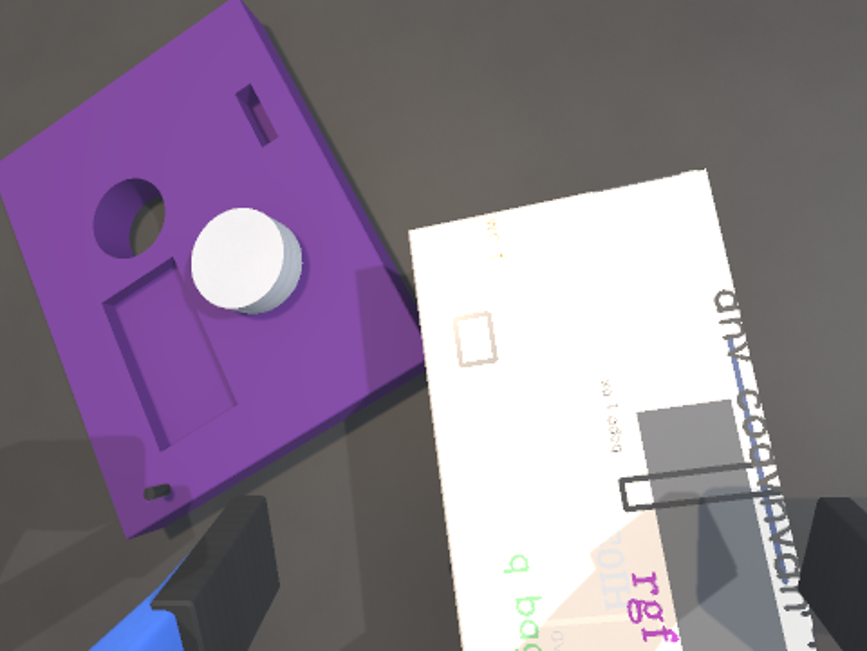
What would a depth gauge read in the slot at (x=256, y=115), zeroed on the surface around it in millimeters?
9 mm

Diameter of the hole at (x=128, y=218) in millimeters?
33 mm

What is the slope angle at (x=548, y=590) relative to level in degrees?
0°

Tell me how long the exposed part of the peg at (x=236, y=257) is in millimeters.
12 mm

